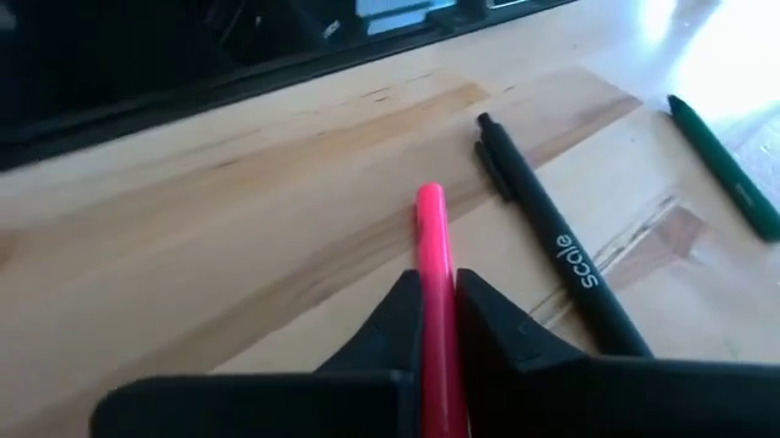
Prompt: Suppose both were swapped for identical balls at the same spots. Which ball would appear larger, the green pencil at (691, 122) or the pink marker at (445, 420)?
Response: The pink marker

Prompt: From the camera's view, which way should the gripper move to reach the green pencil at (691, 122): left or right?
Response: Right

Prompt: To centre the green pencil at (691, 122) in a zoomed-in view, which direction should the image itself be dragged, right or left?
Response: Left

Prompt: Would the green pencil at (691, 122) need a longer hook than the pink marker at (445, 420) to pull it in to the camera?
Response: Yes

